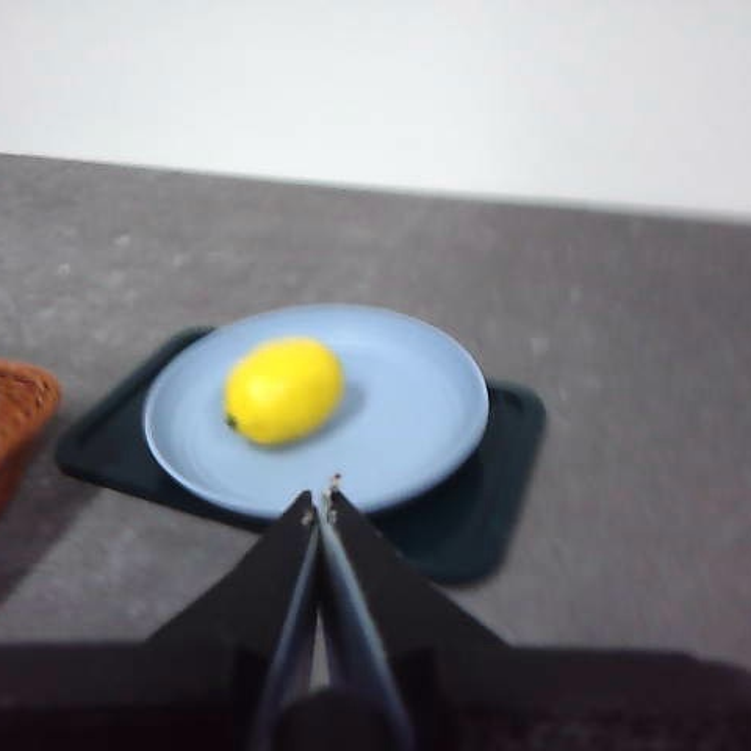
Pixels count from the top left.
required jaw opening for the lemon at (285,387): 68 mm
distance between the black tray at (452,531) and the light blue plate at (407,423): 81 mm
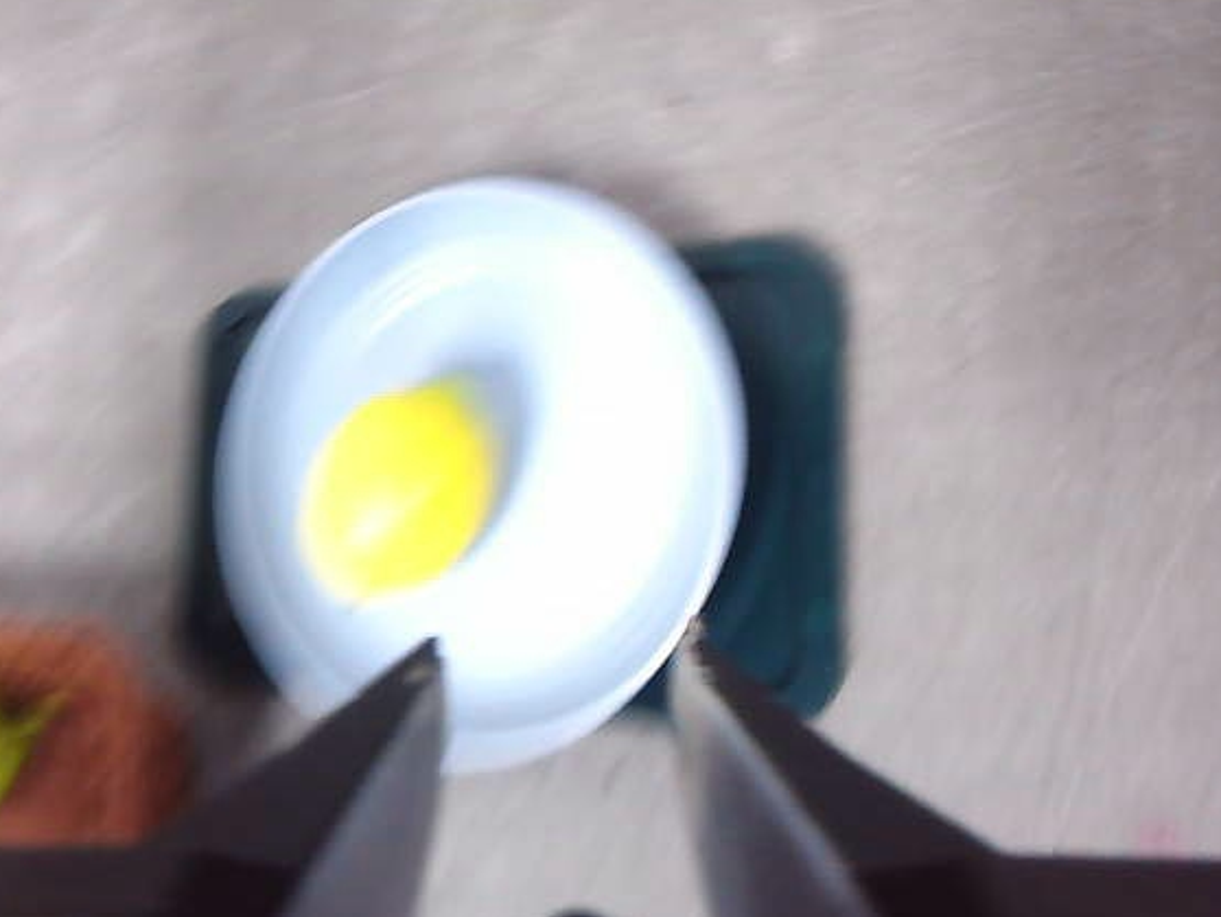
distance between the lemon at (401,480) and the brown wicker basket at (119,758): 142 mm
